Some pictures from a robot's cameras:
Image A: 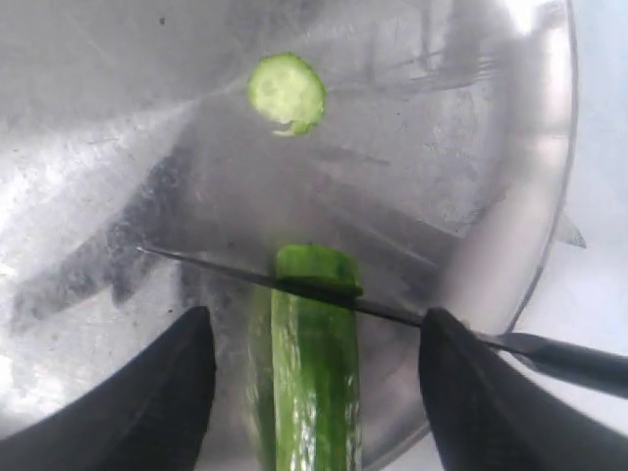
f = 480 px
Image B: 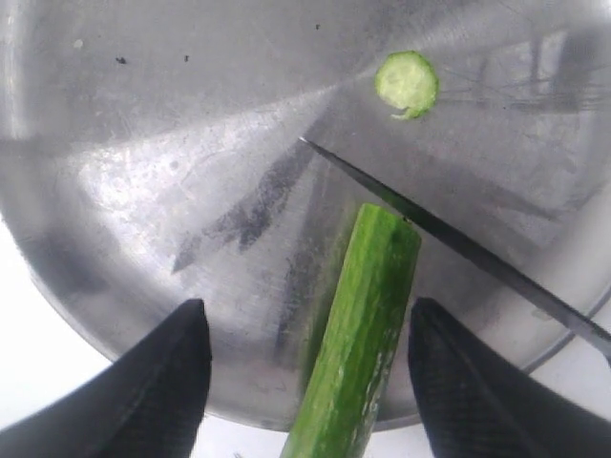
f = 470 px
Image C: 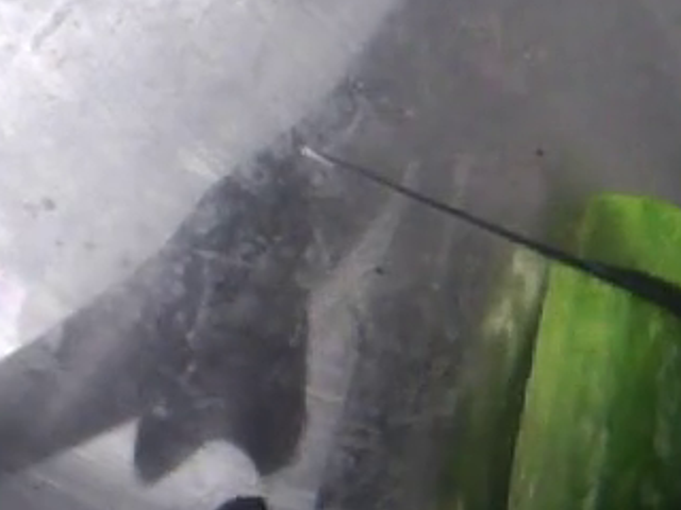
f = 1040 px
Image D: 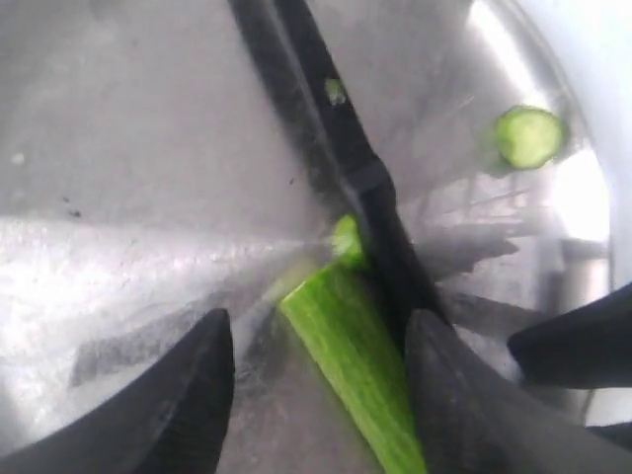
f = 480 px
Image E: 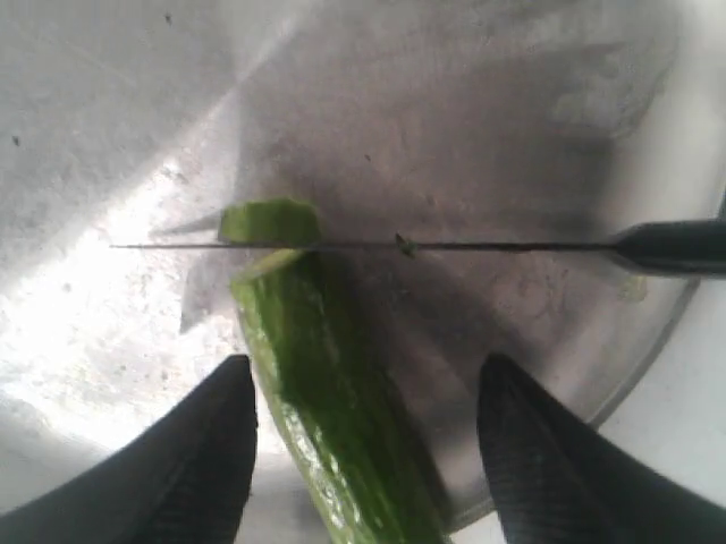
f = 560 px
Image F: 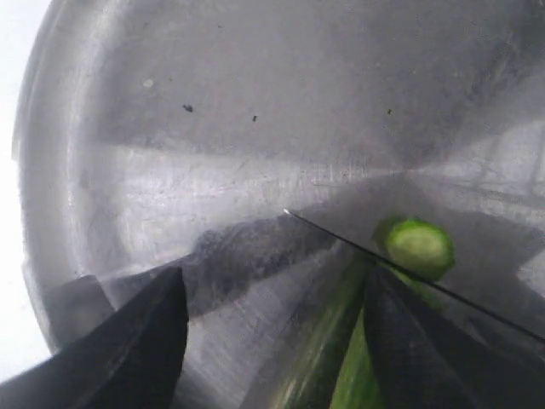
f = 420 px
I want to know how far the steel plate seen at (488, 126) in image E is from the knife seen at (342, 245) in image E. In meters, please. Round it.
0.05 metres.
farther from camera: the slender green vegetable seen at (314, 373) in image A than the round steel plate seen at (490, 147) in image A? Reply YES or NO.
NO.
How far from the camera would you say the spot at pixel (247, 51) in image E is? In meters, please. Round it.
0.14 metres.
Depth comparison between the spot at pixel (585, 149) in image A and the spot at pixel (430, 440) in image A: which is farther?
The spot at pixel (585, 149) in image A.
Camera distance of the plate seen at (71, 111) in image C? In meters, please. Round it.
0.12 metres.
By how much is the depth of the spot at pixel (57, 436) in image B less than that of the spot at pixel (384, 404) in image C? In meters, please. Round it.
0.07 metres.
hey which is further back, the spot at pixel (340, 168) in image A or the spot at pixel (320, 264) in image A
The spot at pixel (340, 168) in image A.
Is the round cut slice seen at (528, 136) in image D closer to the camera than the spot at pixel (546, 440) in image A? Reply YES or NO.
NO.
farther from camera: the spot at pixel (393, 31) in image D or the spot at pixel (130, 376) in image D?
The spot at pixel (393, 31) in image D.
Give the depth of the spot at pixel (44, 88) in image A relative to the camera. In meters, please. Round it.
0.13 metres.
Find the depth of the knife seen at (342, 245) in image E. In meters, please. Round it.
0.15 metres.
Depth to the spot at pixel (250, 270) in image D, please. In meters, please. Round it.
0.17 metres.
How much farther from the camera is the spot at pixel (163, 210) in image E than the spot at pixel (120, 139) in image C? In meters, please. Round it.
0.02 metres.
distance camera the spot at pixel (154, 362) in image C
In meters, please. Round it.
0.13 metres.
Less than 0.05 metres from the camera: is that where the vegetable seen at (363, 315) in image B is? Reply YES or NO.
NO.
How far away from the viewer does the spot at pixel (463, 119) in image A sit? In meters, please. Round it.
0.18 metres.
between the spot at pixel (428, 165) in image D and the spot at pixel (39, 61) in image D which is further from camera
The spot at pixel (428, 165) in image D.
